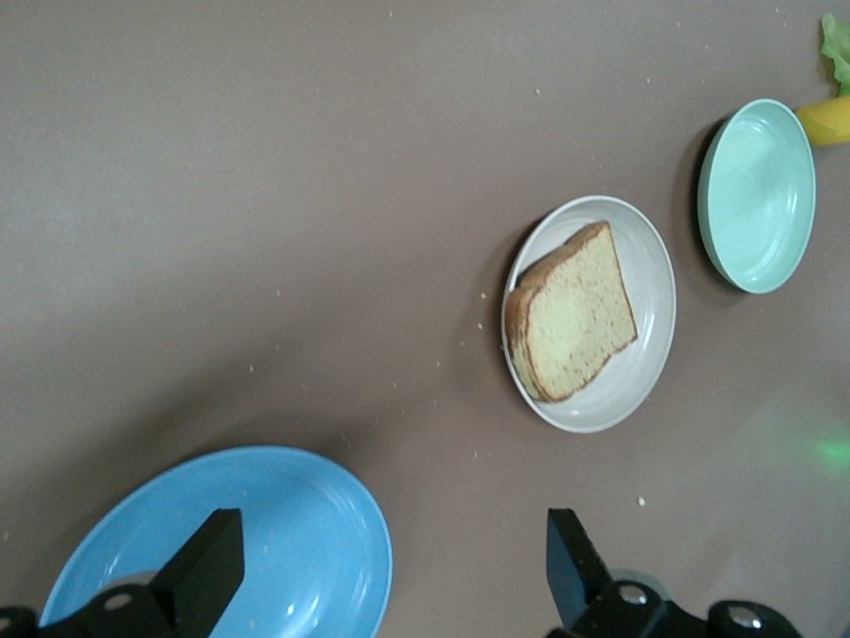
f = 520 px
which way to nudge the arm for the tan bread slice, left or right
right

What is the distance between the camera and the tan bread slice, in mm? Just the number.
408

